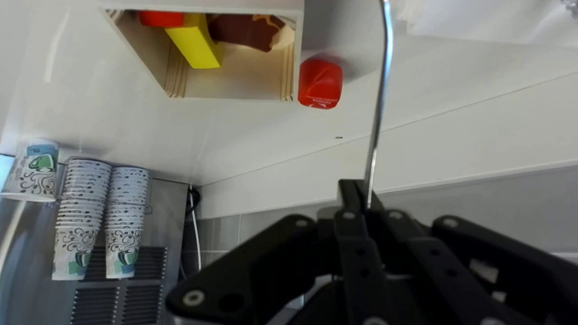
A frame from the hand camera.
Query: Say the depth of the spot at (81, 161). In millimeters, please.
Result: 781 mm
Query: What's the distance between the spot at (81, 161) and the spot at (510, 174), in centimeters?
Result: 85.3 cm
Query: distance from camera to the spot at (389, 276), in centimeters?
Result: 9.9 cm
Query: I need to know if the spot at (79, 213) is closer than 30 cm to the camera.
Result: No
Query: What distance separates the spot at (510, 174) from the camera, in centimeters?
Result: 42.6 cm
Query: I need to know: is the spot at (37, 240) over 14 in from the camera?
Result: Yes
